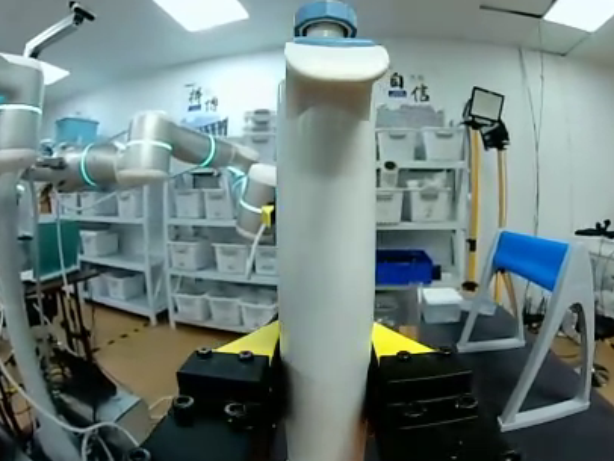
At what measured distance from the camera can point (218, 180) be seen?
288.7 cm

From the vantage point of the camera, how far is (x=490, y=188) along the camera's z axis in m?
2.360

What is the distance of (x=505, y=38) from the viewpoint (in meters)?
2.120

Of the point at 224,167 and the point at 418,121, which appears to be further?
the point at 418,121

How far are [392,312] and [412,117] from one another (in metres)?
2.249

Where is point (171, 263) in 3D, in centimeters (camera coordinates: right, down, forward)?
(-115.5, 29.4, 254.7)

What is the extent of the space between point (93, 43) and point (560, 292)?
3.711 metres

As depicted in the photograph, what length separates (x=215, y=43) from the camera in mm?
2637

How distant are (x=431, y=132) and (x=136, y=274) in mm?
3061

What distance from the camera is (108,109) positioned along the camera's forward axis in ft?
10.801

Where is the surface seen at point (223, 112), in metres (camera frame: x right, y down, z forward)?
(-0.837, -1.141, 2.906)

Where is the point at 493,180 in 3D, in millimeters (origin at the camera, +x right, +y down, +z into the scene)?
(1577, -405, 2350)

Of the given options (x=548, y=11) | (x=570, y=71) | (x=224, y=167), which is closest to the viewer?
(x=224, y=167)

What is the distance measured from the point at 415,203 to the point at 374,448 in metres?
1.889

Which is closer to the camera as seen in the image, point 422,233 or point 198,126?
point 422,233

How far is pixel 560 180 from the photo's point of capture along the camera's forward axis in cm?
221.9

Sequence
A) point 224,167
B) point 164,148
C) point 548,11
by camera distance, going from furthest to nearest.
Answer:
point 548,11
point 224,167
point 164,148

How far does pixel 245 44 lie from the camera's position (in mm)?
2700

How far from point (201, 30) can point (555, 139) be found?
344.2 centimetres

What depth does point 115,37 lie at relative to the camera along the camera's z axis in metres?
2.257

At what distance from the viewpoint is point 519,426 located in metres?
0.314

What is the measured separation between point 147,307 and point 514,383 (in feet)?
9.824

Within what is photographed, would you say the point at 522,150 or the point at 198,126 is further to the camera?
the point at 198,126
